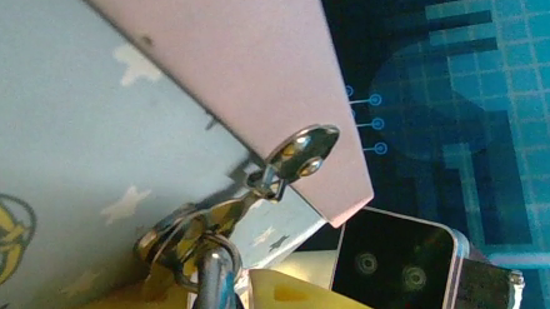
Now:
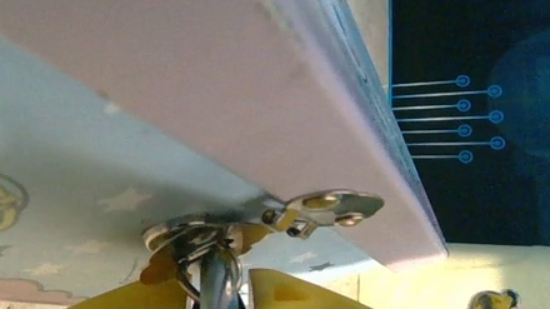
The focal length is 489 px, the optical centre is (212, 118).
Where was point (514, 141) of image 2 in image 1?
[395, 146]
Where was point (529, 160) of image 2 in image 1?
[408, 163]
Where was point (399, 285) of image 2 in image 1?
hidden
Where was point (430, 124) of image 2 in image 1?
hidden
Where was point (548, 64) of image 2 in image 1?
[418, 73]
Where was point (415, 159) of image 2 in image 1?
hidden
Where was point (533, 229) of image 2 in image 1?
hidden
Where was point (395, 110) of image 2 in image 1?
hidden
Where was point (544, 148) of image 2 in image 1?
[420, 150]
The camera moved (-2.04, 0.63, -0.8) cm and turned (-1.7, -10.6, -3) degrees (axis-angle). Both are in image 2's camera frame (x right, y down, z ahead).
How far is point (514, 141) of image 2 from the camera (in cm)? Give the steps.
Match in image 1: (395, 146)
Lens distortion: small
Corrected for the turn = (395, 146) rotated by (1.7, 10.6, 3) degrees = (505, 146)
Disparity in x = 505 - 514 = -9 px, too small to triangulate
Depth by eye ≈ 63.1 cm
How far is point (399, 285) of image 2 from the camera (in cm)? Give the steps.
Match in image 1: hidden, so can't triangulate
Depth by eye ≈ 45.9 cm
